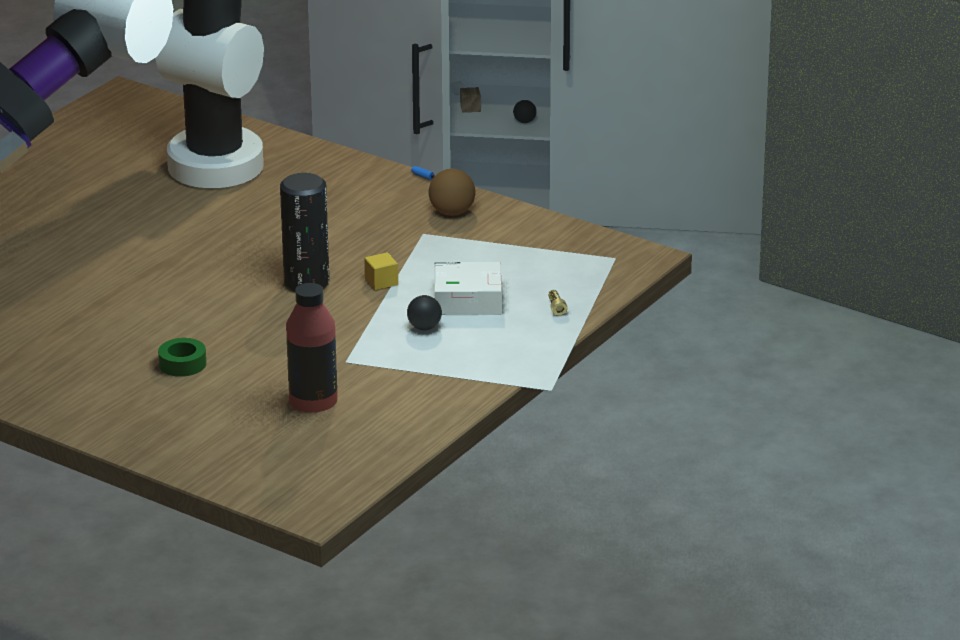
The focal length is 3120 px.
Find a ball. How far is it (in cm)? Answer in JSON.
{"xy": [452, 192], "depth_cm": 374.7}
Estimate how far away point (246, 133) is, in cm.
390.0
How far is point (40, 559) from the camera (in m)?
4.461
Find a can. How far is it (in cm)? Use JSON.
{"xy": [304, 230], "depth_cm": 357.5}
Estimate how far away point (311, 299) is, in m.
3.336
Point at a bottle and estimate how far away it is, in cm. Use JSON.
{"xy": [311, 352], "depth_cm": 335.6}
